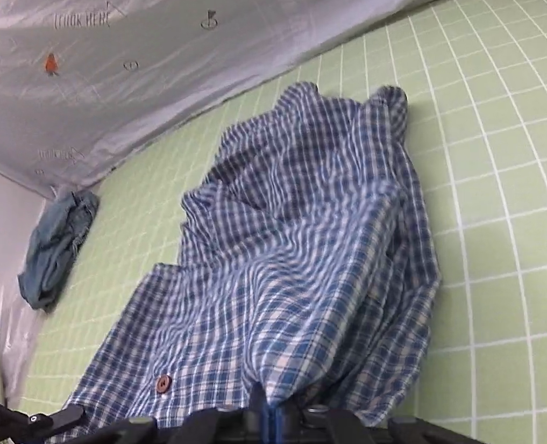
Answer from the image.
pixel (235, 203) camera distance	413 millimetres
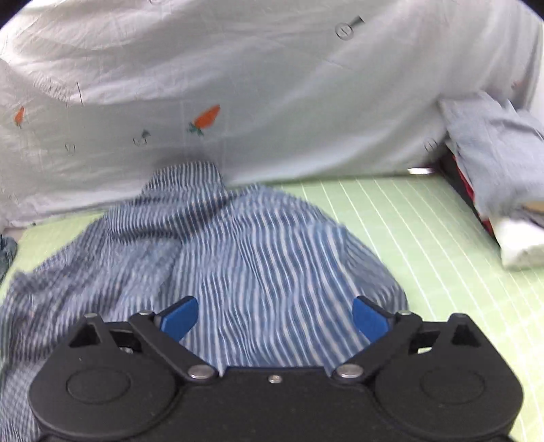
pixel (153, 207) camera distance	376 millimetres
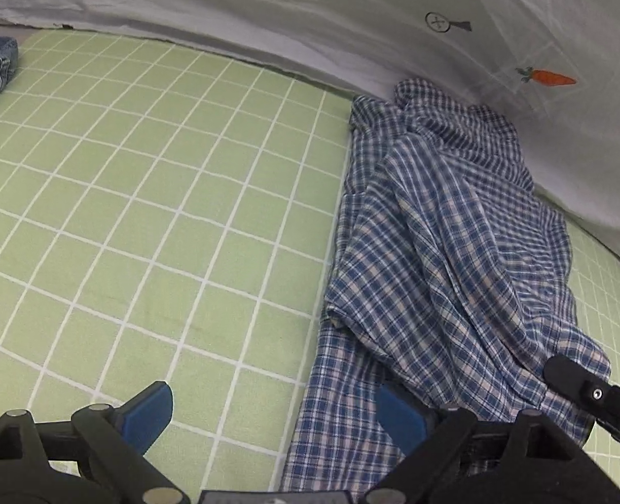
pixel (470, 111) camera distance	401 millimetres
